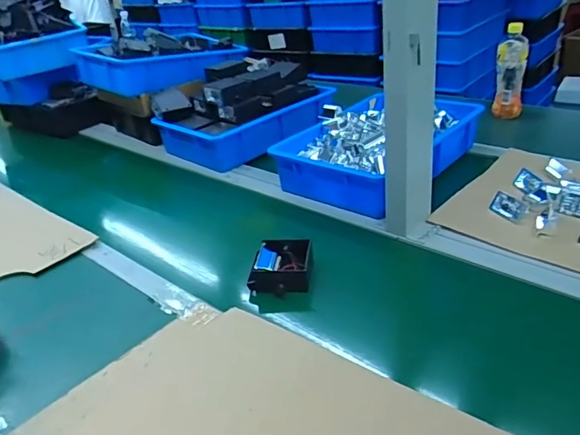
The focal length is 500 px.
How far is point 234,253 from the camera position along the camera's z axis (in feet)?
4.512

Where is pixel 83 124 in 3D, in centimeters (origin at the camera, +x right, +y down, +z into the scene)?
(-60.9, -27.5, 147.0)

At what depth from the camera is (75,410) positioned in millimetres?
568

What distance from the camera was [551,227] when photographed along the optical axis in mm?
798

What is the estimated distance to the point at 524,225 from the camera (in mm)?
819

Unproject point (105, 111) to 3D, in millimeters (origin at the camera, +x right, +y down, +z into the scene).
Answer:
(-537, -308, 1451)

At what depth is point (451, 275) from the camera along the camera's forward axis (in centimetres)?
98.3

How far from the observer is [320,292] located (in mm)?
1204

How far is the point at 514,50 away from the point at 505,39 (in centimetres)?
4.1

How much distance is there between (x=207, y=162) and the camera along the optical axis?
1112mm

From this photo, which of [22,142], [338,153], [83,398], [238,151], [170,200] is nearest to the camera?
[83,398]

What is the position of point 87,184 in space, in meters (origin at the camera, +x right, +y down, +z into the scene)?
(-0.652, -0.106, 1.602)

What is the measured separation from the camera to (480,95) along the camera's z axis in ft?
5.384

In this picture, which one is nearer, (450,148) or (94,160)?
(450,148)

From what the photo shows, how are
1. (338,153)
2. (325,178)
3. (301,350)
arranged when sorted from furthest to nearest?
1. (338,153)
2. (325,178)
3. (301,350)

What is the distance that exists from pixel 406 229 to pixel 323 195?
0.619ft

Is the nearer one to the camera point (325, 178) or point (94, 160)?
point (325, 178)

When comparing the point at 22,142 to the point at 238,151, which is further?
the point at 22,142

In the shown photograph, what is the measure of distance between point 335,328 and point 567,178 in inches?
23.28

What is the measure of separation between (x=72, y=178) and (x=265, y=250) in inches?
42.72

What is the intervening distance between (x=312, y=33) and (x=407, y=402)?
1.383m

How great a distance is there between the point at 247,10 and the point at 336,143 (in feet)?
3.324

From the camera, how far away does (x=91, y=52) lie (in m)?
1.301
